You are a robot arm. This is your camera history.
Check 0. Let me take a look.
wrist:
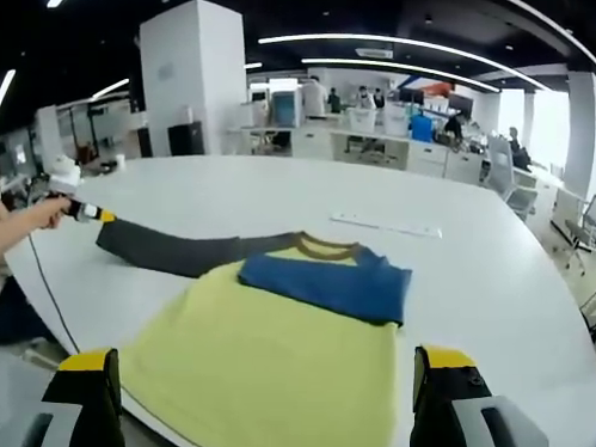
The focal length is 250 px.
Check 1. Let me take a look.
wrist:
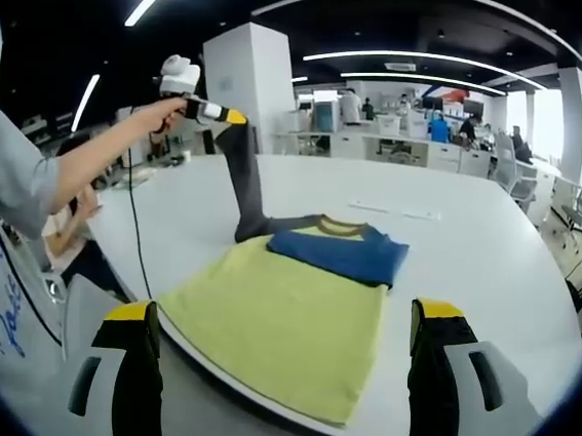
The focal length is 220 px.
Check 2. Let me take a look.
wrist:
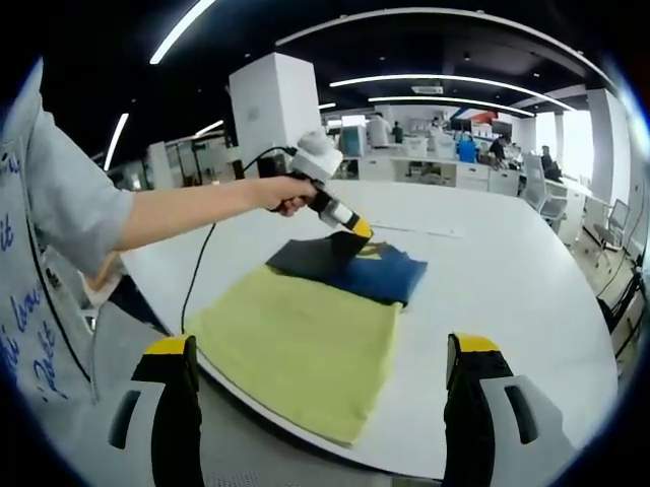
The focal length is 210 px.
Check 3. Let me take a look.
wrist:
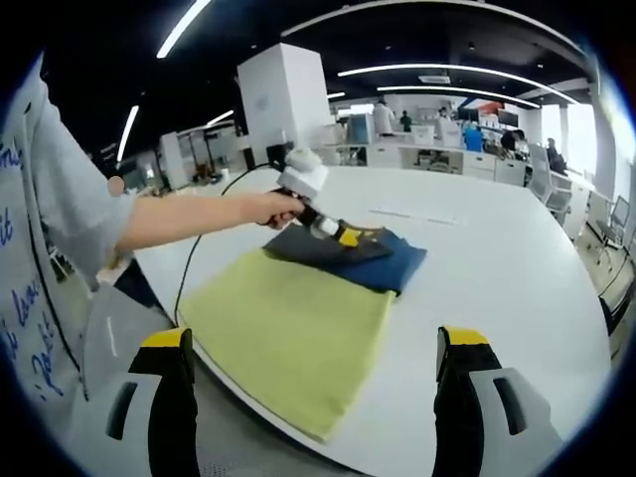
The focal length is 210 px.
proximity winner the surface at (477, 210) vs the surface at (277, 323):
the surface at (277, 323)
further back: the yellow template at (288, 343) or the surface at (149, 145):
the surface at (149, 145)
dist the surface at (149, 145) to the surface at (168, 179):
1346 millimeters
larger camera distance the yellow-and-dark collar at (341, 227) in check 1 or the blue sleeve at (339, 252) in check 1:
the yellow-and-dark collar
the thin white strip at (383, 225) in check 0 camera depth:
623 millimeters
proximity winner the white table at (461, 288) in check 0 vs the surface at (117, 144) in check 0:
the white table at (461, 288) in check 0
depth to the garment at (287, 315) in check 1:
322 millimeters
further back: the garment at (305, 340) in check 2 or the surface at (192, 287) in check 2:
the surface at (192, 287) in check 2
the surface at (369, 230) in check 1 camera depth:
512 millimeters
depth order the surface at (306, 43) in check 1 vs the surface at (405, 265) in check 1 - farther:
the surface at (306, 43) in check 1
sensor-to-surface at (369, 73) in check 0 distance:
5610 millimeters
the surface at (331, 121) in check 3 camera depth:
3310 millimeters
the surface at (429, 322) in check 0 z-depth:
340 millimeters
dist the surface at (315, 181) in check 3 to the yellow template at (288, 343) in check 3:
247 millimeters
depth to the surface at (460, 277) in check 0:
432 millimeters
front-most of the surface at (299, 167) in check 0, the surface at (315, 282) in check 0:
the surface at (315, 282) in check 0
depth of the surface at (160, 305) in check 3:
381 millimeters
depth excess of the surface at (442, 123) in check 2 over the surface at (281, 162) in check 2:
2032 millimeters
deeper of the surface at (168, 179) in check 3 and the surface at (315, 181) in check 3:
the surface at (168, 179) in check 3
